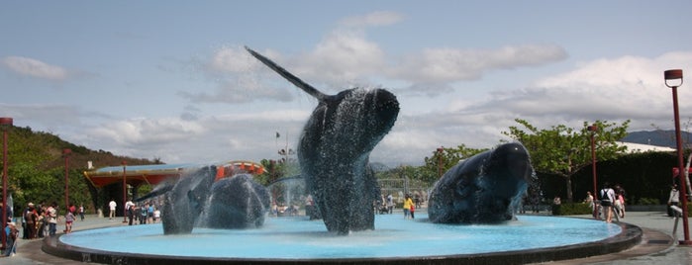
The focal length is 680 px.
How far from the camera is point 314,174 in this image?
17.6 metres

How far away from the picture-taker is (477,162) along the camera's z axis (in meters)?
22.7

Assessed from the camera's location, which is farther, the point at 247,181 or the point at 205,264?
the point at 247,181

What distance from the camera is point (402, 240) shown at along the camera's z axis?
55.2ft

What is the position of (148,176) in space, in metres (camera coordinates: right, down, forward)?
(-15.36, 3.44, 53.19)

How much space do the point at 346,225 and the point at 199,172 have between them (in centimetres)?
708

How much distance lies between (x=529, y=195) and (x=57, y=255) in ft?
99.3

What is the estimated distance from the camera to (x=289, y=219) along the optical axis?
34656 millimetres

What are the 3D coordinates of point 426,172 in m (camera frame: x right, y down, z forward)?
(9.39, 4.70, 79.88)

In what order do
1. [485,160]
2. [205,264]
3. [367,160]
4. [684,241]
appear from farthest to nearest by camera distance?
[485,160]
[367,160]
[684,241]
[205,264]

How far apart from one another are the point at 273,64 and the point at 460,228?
811 centimetres

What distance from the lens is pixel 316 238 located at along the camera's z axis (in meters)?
17.5

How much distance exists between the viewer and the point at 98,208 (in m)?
56.2

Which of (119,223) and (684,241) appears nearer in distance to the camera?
(684,241)

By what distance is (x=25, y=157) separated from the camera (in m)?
45.9

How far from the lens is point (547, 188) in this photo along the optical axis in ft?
160

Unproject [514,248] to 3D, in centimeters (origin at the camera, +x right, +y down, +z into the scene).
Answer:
(363, 251, 1470)

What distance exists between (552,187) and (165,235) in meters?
33.7

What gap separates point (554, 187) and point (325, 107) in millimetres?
34523

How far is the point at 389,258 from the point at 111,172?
46341 mm

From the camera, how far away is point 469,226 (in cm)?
2195

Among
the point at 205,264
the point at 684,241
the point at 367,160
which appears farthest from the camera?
the point at 367,160

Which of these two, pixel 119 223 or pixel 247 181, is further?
pixel 119 223
